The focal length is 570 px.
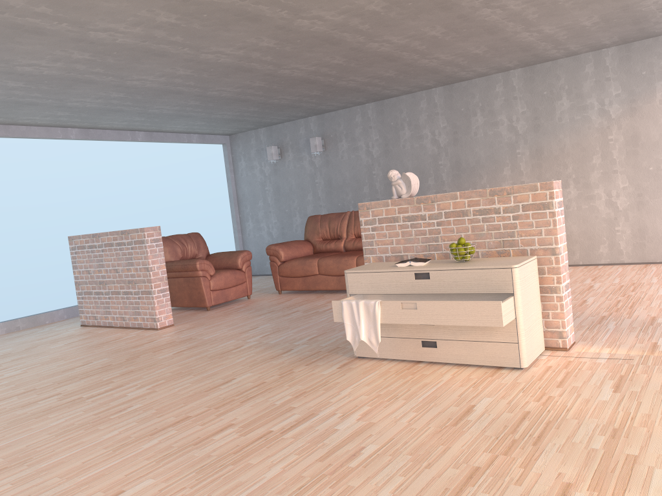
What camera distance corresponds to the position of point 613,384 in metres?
2.90

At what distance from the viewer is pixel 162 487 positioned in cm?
233

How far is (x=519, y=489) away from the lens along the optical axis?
201cm

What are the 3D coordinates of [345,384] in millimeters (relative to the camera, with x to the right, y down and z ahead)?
(86, 810, 3396)

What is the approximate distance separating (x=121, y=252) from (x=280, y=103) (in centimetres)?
290

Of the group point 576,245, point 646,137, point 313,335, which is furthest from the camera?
point 576,245

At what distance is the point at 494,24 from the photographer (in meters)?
5.02

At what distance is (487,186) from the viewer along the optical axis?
7439mm

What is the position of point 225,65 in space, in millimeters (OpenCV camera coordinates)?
(-980, -1703, 5345)

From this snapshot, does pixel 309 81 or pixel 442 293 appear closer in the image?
pixel 442 293

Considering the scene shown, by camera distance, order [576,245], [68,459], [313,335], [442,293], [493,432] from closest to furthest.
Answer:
[493,432]
[68,459]
[442,293]
[313,335]
[576,245]

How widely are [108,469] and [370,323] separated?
1.68 metres

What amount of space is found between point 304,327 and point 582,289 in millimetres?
2674

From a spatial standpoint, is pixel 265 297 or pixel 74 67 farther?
pixel 265 297

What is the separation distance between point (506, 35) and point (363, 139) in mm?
3251

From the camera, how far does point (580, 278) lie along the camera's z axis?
6.09 meters

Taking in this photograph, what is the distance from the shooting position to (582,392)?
2.84 metres

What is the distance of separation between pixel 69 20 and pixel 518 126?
17.2 feet

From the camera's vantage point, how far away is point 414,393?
310 centimetres

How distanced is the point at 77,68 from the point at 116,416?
3115 millimetres

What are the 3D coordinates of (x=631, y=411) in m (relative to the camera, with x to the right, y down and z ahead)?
(1.34, 0.73, 2.55)

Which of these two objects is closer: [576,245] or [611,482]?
[611,482]

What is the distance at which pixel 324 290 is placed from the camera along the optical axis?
6989 millimetres
